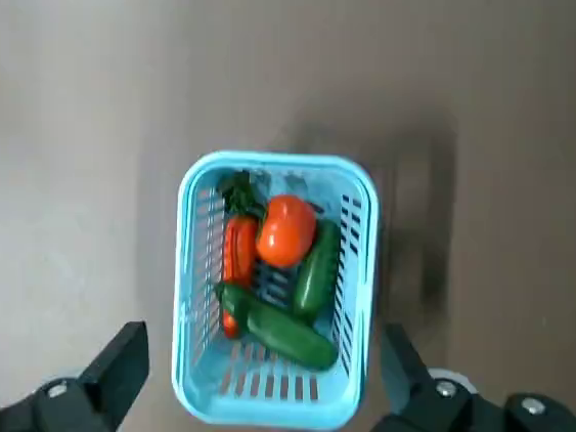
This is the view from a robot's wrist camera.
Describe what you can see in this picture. A light blue plastic basket holding a carrot, a round orange-red item like a tomato and two green cucumber-like vegetables sits on a plain grayish-brown surface, with my black gripper fingers at the bottom corners.
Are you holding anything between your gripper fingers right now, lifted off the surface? No, my gripper isn't holding anything up.
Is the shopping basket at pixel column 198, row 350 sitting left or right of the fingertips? left
